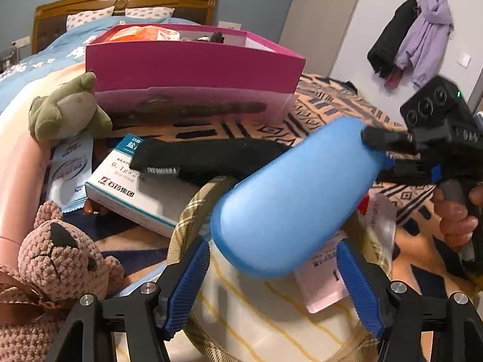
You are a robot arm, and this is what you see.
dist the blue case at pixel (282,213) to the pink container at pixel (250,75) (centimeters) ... 22.5
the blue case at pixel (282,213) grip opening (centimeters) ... 5.5
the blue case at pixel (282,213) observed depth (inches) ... 4.7
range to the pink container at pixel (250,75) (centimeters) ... 27.6
